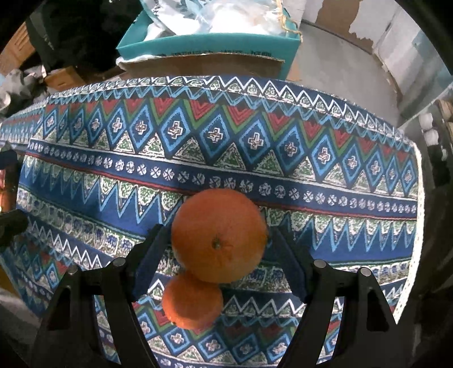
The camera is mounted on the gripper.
which is deeper the cloth at x=117, y=155 or the smaller orange at x=192, y=303
Tell me briefly.
Looks like the cloth.
For a two-finger grasp, how wide is the larger orange at x=219, y=230, in inches? Answer in a sentence.
I'd put it at 2.4 inches.
How far into the scene is the larger orange at x=219, y=230, counting from the camera, in inches? Tell me briefly.
About 3.8 inches.
Length of the straight line joining the smaller orange at x=192, y=303 and the cloth at x=117, y=155, in inches? Tell me briefly.
Close to 6.1 inches.
